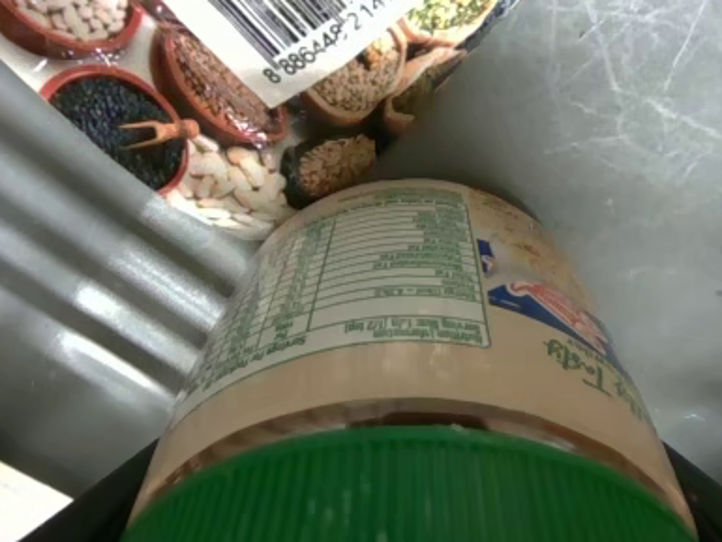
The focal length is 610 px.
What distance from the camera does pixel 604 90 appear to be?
0.320 ft

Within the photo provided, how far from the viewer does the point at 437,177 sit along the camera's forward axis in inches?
4.24

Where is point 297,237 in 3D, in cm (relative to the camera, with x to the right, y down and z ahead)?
(-1.0, -0.5, 9.5)

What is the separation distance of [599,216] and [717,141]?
0.92 inches

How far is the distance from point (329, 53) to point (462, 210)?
0.032 metres

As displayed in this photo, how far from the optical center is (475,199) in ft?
0.333

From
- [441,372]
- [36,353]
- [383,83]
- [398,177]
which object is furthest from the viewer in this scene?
[36,353]

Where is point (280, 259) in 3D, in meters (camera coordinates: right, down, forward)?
(-0.012, -0.002, 0.092)

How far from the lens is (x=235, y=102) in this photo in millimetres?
88

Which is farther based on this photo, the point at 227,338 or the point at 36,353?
the point at 36,353

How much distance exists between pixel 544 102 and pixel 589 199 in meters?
0.021

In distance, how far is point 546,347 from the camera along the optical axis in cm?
6.9

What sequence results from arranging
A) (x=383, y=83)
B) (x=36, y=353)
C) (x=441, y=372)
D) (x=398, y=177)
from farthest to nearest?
(x=36, y=353) > (x=398, y=177) > (x=383, y=83) > (x=441, y=372)

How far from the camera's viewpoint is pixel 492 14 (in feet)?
0.272

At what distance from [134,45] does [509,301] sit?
0.200ft

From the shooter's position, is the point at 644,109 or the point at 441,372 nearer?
the point at 441,372

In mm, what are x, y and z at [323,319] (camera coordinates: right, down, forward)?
(-4, 6, 73)

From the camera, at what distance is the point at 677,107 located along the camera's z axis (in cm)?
9.8

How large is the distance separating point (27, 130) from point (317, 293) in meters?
0.067

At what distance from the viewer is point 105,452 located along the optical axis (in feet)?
0.460

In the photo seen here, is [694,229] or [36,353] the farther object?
[36,353]

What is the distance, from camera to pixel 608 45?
94 millimetres
